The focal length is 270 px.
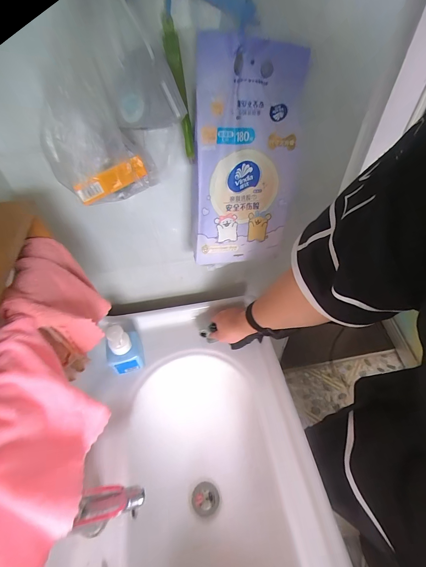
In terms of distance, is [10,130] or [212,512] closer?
[10,130]

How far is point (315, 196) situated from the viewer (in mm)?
680

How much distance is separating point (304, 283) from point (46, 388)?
342mm

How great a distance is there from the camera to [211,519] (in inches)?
22.53

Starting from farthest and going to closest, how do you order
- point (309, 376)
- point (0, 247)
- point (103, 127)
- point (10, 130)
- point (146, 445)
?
point (309, 376) → point (146, 445) → point (0, 247) → point (10, 130) → point (103, 127)

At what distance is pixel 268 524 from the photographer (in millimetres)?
570

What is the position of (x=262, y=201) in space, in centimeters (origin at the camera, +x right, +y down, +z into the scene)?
(9.4, -15.6, 51.9)

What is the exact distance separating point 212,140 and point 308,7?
0.25 m

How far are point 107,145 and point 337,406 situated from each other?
1.38 meters

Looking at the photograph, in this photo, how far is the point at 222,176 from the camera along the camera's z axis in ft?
1.57

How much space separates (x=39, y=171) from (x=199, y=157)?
0.951 feet

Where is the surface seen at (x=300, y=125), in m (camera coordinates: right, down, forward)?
(0.169, -0.308, 0.530)

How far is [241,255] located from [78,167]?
33.5 cm

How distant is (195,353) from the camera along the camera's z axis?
680 millimetres

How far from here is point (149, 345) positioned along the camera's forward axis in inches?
27.28

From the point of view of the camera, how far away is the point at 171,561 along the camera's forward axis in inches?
20.09

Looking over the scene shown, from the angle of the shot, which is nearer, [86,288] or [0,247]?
[86,288]

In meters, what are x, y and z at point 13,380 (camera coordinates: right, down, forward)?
(-0.206, 0.100, 0.282)

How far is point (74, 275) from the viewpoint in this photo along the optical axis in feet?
1.38

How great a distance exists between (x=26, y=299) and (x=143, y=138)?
1.015 ft

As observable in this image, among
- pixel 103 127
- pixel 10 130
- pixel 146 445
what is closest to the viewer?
pixel 103 127

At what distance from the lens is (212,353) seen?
0.68m

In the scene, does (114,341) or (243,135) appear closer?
(243,135)
